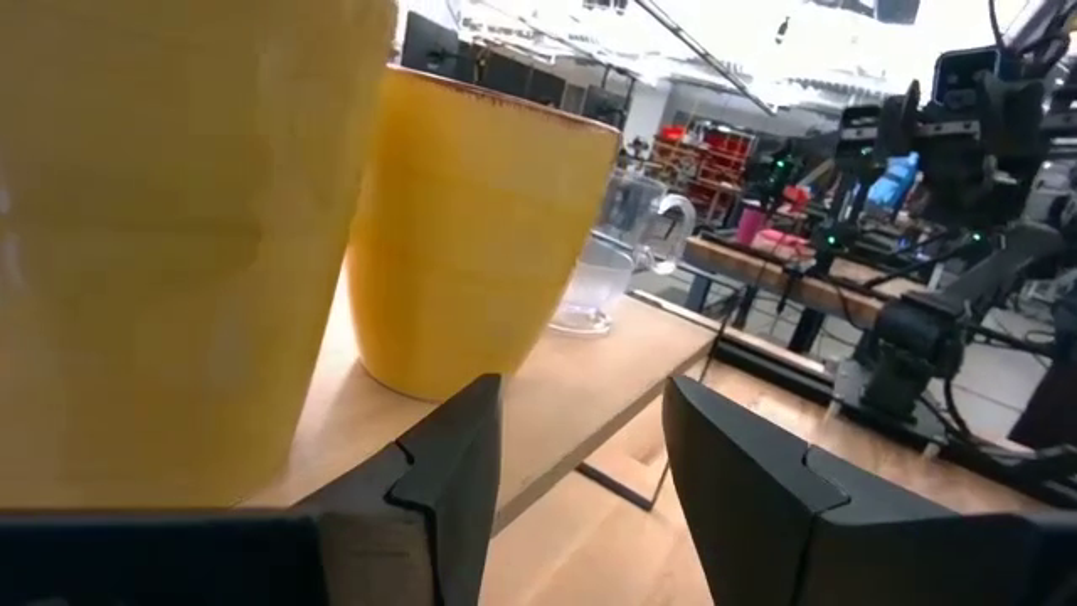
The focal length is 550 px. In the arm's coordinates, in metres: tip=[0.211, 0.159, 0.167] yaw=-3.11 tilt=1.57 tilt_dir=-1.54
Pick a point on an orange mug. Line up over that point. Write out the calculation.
Orange mug: pixel (473, 238)
Going straight down, the gripper lands: below the image
Error right in the image ≈ -0.035 m
Error up in the image ≈ 0.064 m
Image right, in the arm's axes = (cos(yaw), sin(yaw)) = (cos(-3.11), sin(-3.11)) = (-1.000, -0.032)
Image up, in the arm's axes = (-sin(yaw), cos(yaw)) = (0.032, -1.000)
Move = error right * image right + error up * image up = -0.035 * (-1.000, -0.032) + 0.064 * (0.032, -1.000) = (0.037, -0.063) m
New position = tip + move = (0.211, 0.159) + (0.037, -0.063) = (0.248, 0.096) m
Distance to move = sqrt(0.037^2 + (-0.063)^2) = 0.073 m
Lined up before the move (within 0.02 m)? 0.073 >= 0.02, so no
